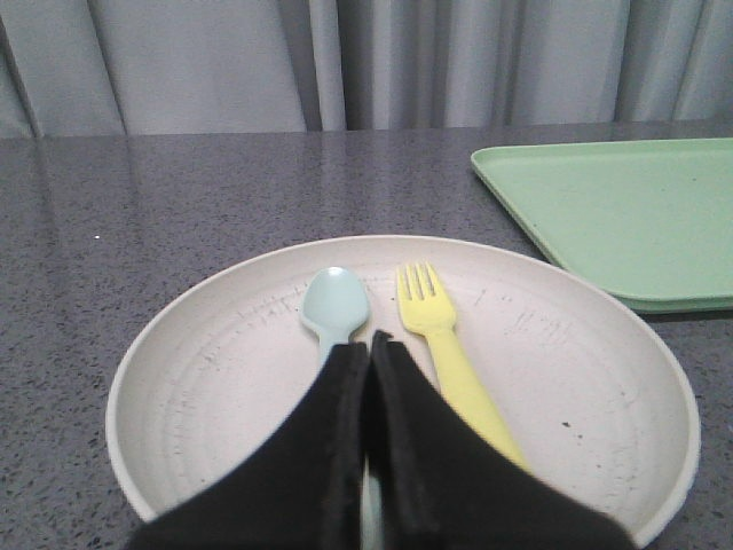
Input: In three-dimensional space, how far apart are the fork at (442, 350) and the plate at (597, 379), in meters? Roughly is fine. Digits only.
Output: 0.06
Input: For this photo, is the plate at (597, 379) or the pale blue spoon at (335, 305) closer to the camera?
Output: plate
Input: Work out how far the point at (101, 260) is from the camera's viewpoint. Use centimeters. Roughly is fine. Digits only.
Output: 34
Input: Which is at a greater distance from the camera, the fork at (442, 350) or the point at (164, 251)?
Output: point at (164, 251)
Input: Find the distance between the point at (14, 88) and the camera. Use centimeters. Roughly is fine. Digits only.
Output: 59
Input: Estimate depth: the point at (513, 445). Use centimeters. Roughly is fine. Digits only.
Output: 19
